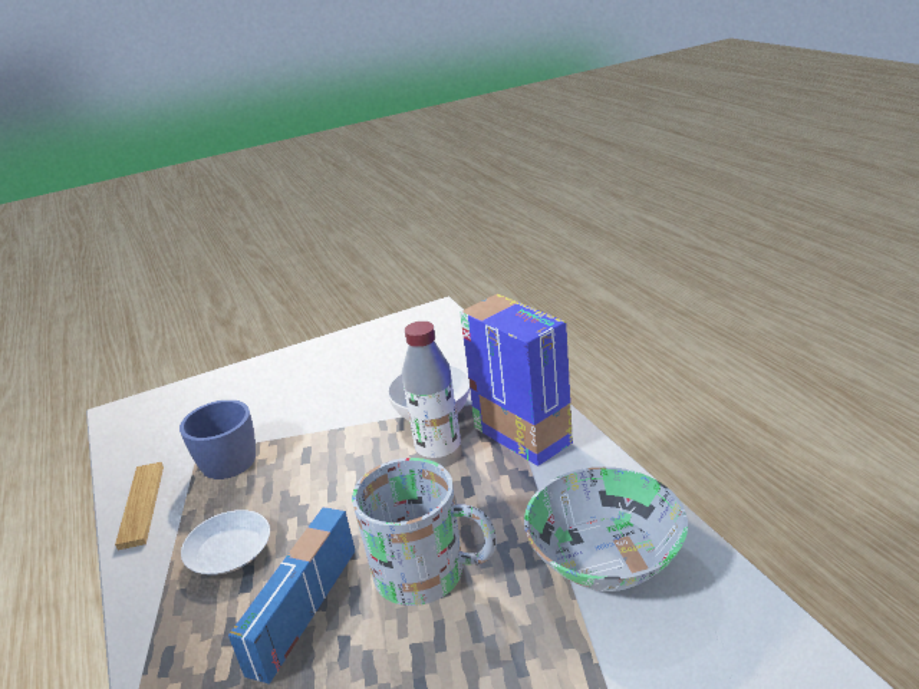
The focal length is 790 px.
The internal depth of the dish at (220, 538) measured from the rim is 1.1 centimetres.
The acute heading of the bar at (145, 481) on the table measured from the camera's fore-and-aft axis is 7°.
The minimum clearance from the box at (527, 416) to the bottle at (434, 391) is 3.1 centimetres.
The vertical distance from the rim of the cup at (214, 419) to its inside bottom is 5.6 centimetres.
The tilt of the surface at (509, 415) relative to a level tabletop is 90°.
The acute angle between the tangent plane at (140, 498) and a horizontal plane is 0°.
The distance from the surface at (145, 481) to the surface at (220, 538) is 14.7 centimetres.
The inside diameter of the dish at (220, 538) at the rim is 8.2 centimetres.
